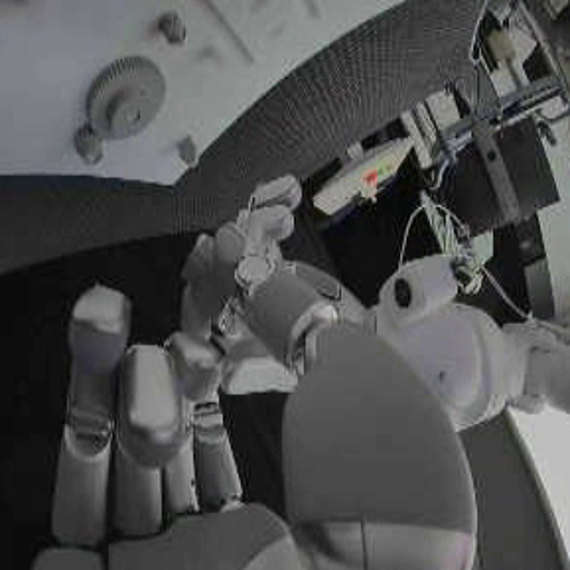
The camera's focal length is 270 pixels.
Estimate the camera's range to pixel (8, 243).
approximately 17.2 cm
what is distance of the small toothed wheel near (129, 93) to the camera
approximately 14.9 cm
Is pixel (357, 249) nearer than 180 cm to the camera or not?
no
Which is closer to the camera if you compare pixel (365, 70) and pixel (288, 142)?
pixel (365, 70)
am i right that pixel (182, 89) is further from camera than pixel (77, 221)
no
